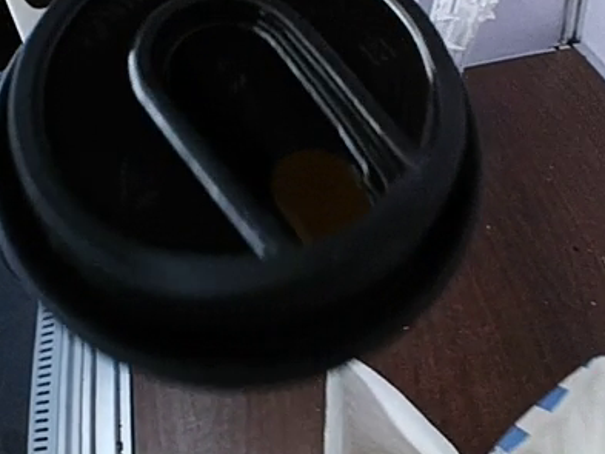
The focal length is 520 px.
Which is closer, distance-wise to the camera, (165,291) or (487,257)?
(165,291)

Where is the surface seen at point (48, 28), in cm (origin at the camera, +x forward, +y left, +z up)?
(7.2, 4.0, 3.2)

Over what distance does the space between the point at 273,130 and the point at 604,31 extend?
81.5 cm

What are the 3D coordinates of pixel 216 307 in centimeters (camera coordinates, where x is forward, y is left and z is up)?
(6.2, 1.0, -1.0)

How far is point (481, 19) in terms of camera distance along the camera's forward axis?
442 millimetres

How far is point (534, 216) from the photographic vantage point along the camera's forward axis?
0.554 meters

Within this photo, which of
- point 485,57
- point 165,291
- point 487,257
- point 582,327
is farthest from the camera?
point 485,57

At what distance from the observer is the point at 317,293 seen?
0.209 ft

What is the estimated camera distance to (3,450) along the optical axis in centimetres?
47.2

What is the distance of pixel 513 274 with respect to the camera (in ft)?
1.692

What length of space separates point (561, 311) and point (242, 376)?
1.628ft

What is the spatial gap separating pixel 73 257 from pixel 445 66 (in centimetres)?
6.2

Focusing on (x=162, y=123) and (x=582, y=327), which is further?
(x=582, y=327)

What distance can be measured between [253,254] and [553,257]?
52.9 centimetres

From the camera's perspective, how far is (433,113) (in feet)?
0.249

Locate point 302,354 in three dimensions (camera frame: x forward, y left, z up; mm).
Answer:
(70, 0, -17)

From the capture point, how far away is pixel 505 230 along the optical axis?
549 mm

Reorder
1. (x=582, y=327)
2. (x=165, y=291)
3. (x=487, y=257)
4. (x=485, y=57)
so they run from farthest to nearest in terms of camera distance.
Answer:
1. (x=485, y=57)
2. (x=487, y=257)
3. (x=582, y=327)
4. (x=165, y=291)

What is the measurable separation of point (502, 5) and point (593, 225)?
0.382 m

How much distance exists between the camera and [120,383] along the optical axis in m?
0.507

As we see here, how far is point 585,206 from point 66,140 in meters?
0.603

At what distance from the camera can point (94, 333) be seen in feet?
0.218

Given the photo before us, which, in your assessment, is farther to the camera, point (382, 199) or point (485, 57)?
point (485, 57)
